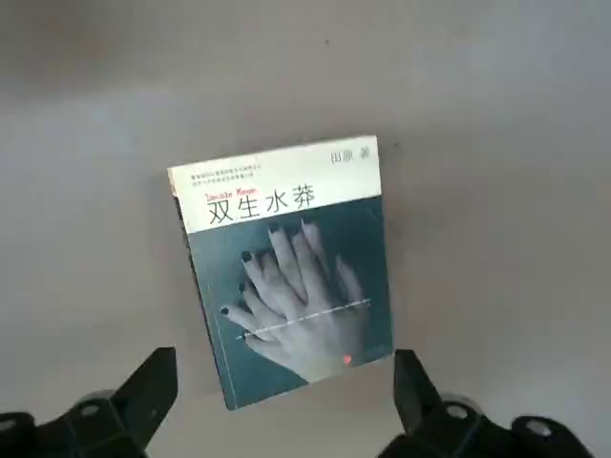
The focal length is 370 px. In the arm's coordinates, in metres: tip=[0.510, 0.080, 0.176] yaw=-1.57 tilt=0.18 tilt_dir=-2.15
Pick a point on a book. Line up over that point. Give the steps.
Book: at (283, 224)
Where the gripper would land: (271, 254)
Offset right in the picture ≈ 0.010 m
Offset up in the picture ≈ 0.025 m
Picture right, in the arm's axes = (cos(yaw), sin(yaw)) = (cos(-1.57), sin(-1.57)) = (0.001, -1.000)
Picture up, in the arm's axes = (-sin(yaw), cos(yaw)) = (1.000, 0.001)
Move = offset right × picture right + offset up × picture up = 0.010 × (0.001, -1.000) + 0.025 × (1.000, 0.001) = (0.025, -0.010) m
Goal = tip + move = (0.510, 0.080) + (0.025, -0.010) = (0.535, 0.070) m
Length of the move = √(0.025² + (-0.010)²) = 0.027 m
Already lined up (within 0.02 m)? 0.027 ≥ 0.02, so no
